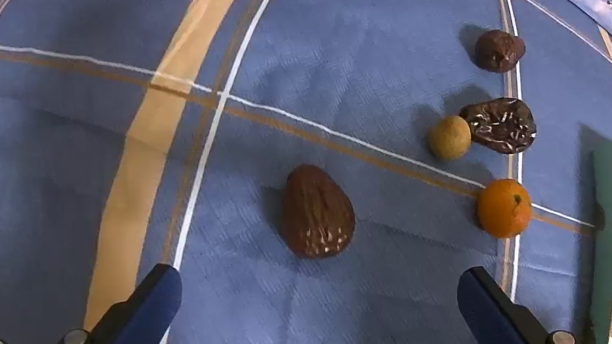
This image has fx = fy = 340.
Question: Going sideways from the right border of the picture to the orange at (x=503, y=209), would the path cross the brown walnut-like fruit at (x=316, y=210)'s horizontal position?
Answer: no

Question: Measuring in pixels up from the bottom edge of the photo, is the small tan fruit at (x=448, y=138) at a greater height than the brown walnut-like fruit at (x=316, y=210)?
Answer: yes

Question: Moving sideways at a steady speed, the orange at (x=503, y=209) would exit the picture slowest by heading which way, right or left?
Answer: left

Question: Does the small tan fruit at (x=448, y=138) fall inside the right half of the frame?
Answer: yes

